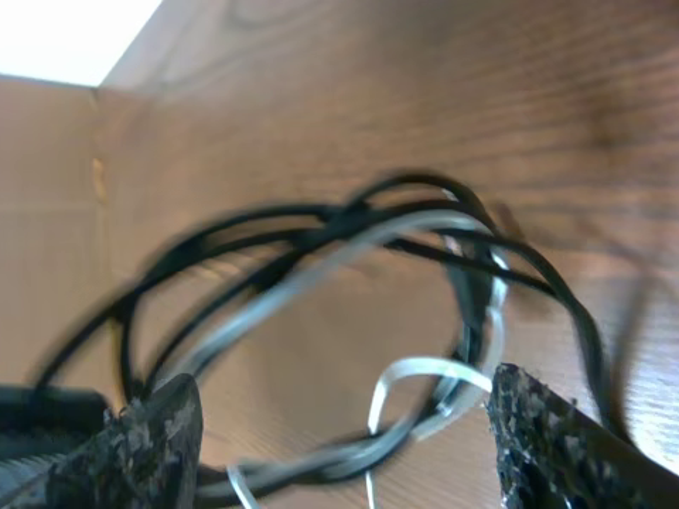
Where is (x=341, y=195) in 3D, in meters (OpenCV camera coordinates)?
(0.002, -0.043, 0.334)

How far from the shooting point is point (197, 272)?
1.758 feet

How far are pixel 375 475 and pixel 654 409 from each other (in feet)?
0.645

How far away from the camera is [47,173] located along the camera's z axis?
0.778 meters

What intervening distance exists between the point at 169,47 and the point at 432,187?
1.445ft

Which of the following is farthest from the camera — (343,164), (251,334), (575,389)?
(251,334)

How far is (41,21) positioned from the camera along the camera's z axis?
607mm

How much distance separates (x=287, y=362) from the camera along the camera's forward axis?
406 millimetres

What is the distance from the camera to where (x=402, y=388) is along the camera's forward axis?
0.996ft

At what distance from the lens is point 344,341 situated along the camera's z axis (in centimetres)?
34.4

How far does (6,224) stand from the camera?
74.0cm

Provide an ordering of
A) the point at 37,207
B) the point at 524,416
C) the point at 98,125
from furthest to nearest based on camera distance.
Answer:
the point at 98,125 → the point at 37,207 → the point at 524,416

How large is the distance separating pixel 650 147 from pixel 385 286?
167 millimetres

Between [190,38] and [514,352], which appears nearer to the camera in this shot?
[514,352]

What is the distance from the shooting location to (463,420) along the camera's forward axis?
0.882 feet

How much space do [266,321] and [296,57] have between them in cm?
23.0

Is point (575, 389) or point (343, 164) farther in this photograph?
point (343, 164)

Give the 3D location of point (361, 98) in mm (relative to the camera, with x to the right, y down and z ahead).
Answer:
(15, -106, 311)

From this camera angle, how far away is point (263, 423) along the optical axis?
445mm

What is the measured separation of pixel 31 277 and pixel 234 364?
1.651ft

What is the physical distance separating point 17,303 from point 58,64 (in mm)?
397

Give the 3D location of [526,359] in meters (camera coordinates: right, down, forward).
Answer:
(0.096, 0.054, 0.236)

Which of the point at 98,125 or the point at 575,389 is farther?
the point at 98,125
